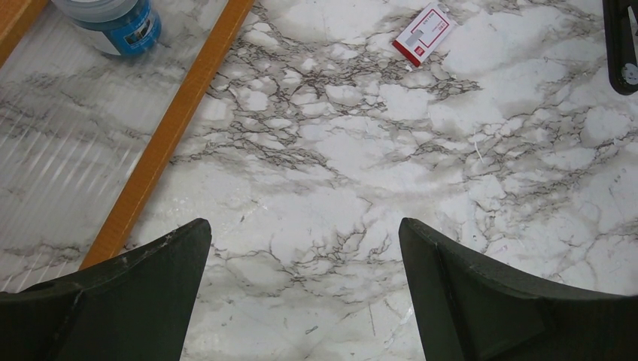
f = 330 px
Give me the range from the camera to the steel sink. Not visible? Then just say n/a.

n/a

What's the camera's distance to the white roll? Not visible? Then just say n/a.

n/a

is the spot at pixel column 63, row 342 further away than 30 mm from cam

Yes

What's the depth to the blue jar? Not visible? Then just say n/a.

Around 247 mm

